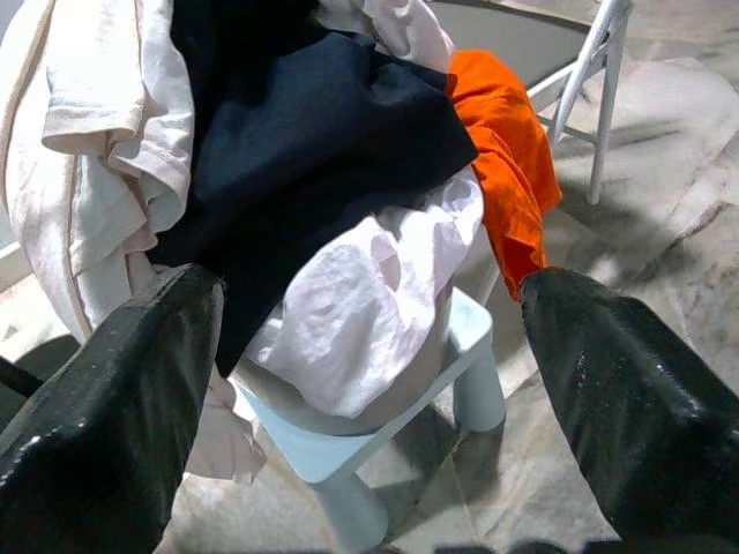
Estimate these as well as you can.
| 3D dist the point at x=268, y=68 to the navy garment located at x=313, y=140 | 2.2 inches. |
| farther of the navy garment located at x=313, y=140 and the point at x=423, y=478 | The point at x=423, y=478. |
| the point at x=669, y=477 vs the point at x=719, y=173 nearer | The point at x=669, y=477. |
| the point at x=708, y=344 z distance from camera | 32.1 inches. |
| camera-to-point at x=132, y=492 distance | 2.5 inches. |
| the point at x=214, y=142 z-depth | 9.1 inches. |
